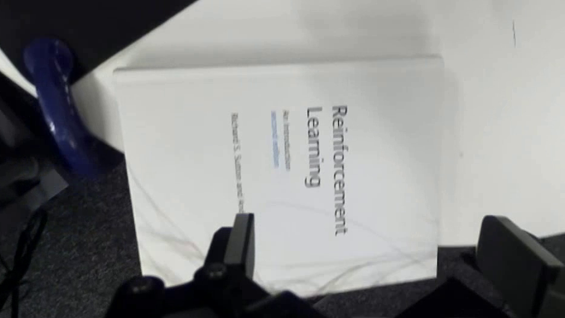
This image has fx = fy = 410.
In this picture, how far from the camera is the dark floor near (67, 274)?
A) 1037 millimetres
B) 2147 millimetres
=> A)
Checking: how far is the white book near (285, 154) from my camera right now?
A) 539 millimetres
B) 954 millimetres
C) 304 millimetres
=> C)
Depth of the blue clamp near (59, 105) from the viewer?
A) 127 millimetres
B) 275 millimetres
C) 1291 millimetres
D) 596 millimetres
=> B)
